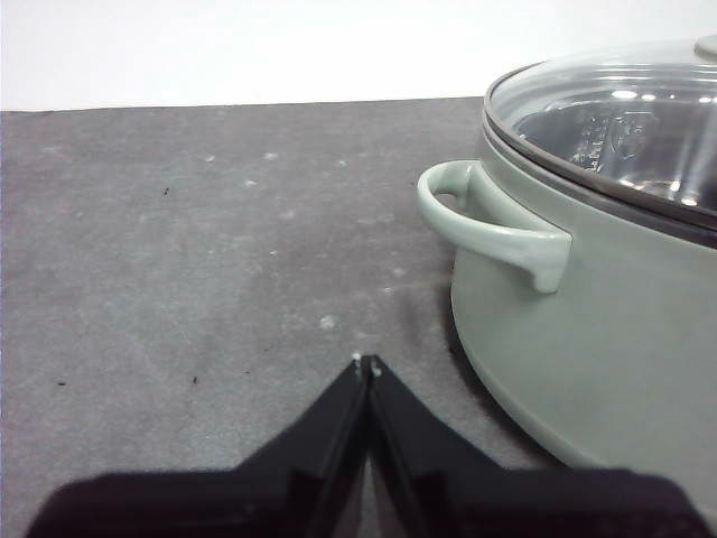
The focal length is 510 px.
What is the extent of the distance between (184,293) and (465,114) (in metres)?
0.471

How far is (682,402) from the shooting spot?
16.8 centimetres

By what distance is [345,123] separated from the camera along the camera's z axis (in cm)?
65.7

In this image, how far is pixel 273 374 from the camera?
0.961 feet

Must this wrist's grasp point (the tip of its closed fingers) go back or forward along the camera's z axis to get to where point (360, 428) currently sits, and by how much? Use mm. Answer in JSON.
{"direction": "back", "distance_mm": 23}

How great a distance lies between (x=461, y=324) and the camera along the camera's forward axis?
26.3 cm

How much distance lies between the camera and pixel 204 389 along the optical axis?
28.4cm

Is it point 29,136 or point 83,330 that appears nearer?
point 83,330

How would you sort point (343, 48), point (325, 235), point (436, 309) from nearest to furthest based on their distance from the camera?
point (436, 309)
point (325, 235)
point (343, 48)

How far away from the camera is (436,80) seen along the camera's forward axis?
75.1cm

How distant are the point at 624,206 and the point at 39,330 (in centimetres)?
33.8

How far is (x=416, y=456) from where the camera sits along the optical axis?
0.268ft

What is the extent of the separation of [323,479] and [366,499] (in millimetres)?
169

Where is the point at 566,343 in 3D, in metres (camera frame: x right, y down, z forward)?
(0.076, 0.028, 0.193)

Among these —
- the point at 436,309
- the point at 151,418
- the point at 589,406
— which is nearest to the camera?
the point at 589,406

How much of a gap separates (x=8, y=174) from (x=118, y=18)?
0.266 meters

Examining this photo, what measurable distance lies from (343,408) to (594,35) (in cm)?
81.0

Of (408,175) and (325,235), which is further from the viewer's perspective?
(408,175)

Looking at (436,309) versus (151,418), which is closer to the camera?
(151,418)

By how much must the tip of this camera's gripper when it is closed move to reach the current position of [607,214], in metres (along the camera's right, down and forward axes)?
(0.078, -0.045, 0.033)

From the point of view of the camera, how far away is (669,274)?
6.21 inches

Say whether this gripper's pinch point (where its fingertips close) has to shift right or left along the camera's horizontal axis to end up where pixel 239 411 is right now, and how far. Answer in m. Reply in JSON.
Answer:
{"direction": "left", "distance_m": 0.068}

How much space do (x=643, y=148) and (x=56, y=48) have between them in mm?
719

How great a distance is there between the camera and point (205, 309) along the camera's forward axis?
13.49 inches

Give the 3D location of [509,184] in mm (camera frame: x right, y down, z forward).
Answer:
(57, -34, 204)

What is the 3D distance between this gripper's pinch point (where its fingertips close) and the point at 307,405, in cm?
15.3

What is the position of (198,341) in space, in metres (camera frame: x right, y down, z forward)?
(-0.104, 0.044, 0.317)
